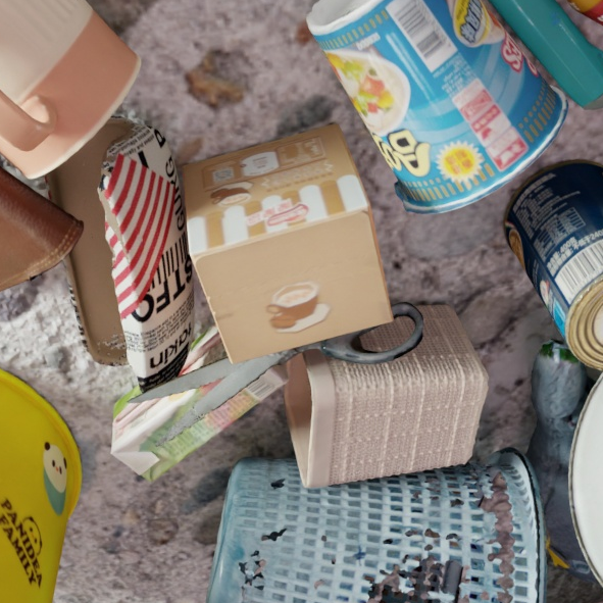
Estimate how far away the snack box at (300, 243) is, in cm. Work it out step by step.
Opposite edges: (257, 144), (311, 343)
True size ≈ 11.3 cm
Apparent size = √((311 - 257)² + (343 - 144)²) = 206 px
Focal length ≈ 940 px
Distance from the camera = focal length · true size / apparent size = 940 · 11.3 / 206 = 51.6 cm
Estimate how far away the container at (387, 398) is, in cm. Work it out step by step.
Opposite edges: (286, 416), (487, 375)
True size ≈ 13.1 cm
Apparent size = √((487 - 286)² + (416 - 375)²) = 205 px
Distance from the camera = focal length · true size / apparent size = 940 · 13.1 / 205 = 60.1 cm
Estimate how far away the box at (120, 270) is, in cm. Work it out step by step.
Opposite edges: (110, 120), (166, 382)
True size ≈ 15.3 cm
Apparent size = √((166 - 110)² + (382 - 120)²) = 268 px
Distance from the camera = focal length · true size / apparent size = 940 · 15.3 / 268 = 53.7 cm
